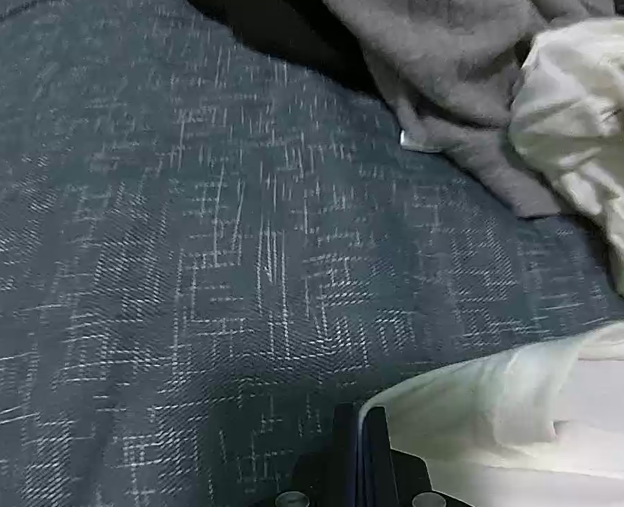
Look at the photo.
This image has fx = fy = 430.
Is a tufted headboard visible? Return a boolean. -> False
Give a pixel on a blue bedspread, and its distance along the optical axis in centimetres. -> (75, 244), 14.4 centimeters
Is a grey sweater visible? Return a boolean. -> True
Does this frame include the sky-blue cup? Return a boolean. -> False
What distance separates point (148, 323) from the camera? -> 13.2 centimeters
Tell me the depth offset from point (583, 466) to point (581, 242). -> 6.8 centimeters
